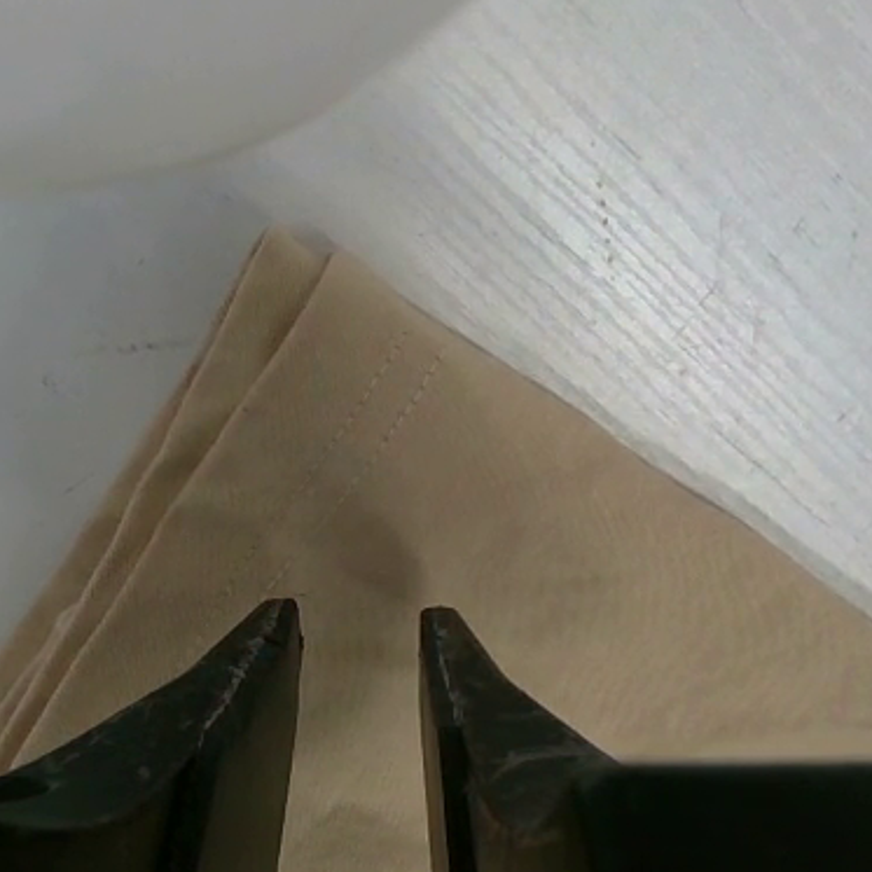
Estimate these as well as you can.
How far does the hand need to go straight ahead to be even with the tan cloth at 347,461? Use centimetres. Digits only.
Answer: 2.5
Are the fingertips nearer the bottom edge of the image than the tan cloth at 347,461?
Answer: yes
